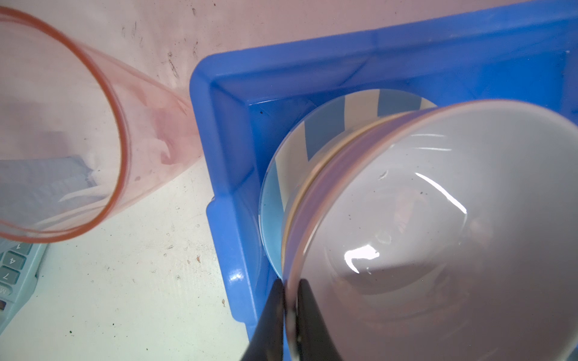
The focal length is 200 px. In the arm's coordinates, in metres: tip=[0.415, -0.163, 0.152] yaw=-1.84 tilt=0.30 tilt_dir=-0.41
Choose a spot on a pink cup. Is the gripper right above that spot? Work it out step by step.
Pink cup: pixel (62, 131)
Going straight down, the gripper lands at: (284, 220)
Error right in the image ≈ -0.226 m
Error up in the image ≈ 0.074 m
Image right, in the arm's axes = (cos(yaw), sin(yaw)) = (cos(-1.84), sin(-1.84)) = (-0.266, -0.964)
Image up, in the arm's axes = (-sin(yaw), cos(yaw)) = (0.964, -0.266)
Move = error right · image right + error up · image up = -0.226 · (-0.266, -0.964) + 0.074 · (0.964, -0.266) = (0.131, 0.198) m
New position = tip + move = (0.415, -0.163) + (0.131, 0.198) = (0.546, 0.035) m
Length of the move = √(0.131² + 0.198²) = 0.237 m
Lined up (within 0.02 m)? 0.237 ≥ 0.02, so no
